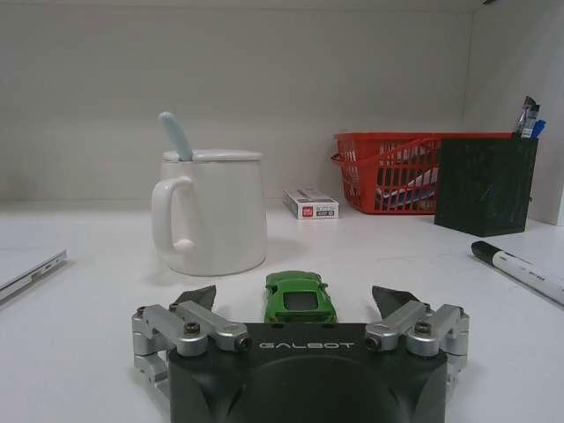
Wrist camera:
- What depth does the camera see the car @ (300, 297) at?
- 19.9 cm
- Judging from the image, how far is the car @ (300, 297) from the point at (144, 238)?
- 24.2 cm
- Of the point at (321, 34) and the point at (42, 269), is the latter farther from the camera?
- No
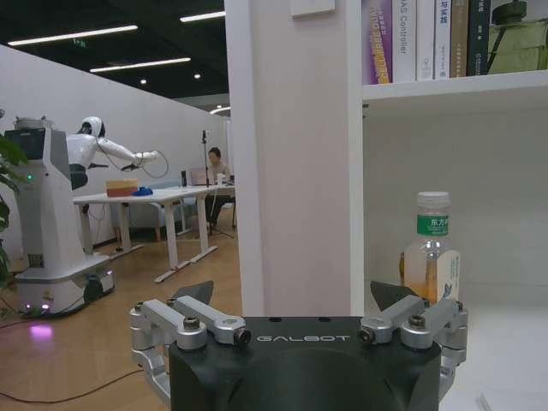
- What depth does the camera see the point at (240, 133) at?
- 71.1 cm
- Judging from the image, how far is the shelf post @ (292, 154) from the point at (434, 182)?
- 28.3 cm
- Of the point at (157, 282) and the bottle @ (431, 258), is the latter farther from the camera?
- No
